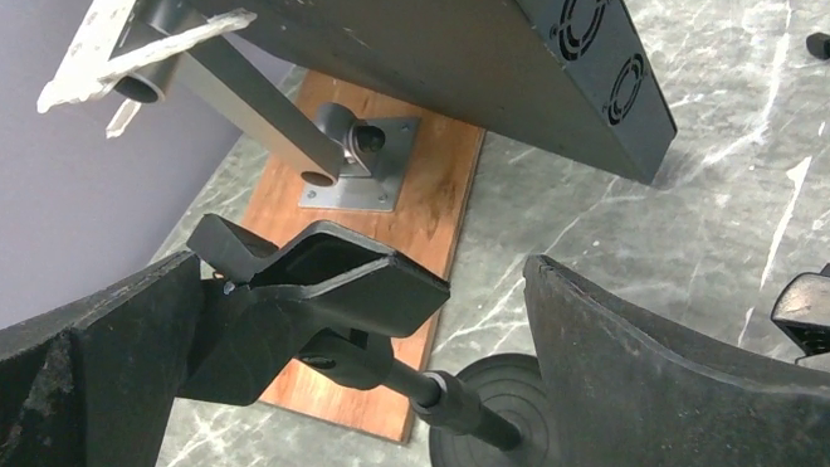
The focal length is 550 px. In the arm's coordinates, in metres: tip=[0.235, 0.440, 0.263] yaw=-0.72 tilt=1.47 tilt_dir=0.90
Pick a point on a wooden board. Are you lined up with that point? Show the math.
Wooden board: pixel (418, 228)
Spot straight below the gripper: (371, 275)
Error right in the picture ≈ -0.075 m (as if seen from straight overhead; perspective puts the point's pixel right of the landing spot)
Error up in the picture ≈ 0.159 m
Picture right, in the arm's axes = (cos(yaw), sin(yaw)) = (cos(-0.72), sin(-0.72)) = (0.752, -0.659)
Picture up, in the arm's axes = (-sin(yaw), cos(yaw)) = (0.659, 0.752)
Move = error right * picture right + error up * picture up = -0.075 * (0.752, -0.659) + 0.159 * (0.659, 0.752) = (0.048, 0.169) m
New position = tip + move = (0.235, 0.440) + (0.048, 0.169) = (0.283, 0.609) m
Length of the move = sqrt(0.048^2 + 0.169^2) = 0.176 m
Lined up (within 0.02 m)? 0.176 >= 0.02, so no
